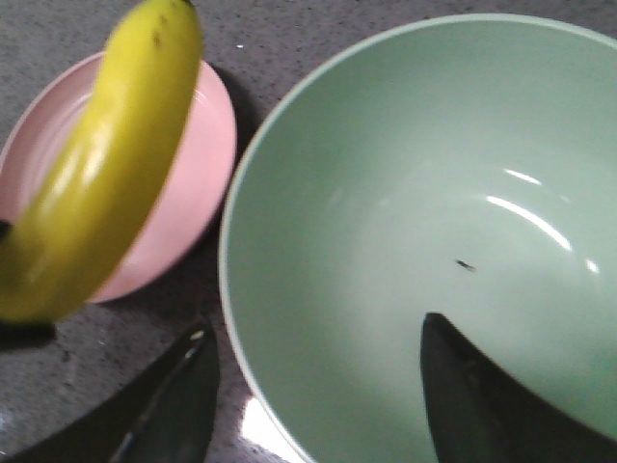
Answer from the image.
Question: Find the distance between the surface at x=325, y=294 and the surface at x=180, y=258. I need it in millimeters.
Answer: roughly 100mm

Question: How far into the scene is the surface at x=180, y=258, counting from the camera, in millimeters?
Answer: 291mm from the camera.

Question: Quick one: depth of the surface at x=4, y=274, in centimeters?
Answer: Around 18cm.

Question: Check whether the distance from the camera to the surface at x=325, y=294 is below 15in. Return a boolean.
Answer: True

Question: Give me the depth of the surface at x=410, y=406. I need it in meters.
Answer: It's about 0.21m away.

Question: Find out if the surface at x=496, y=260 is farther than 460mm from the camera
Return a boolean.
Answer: False

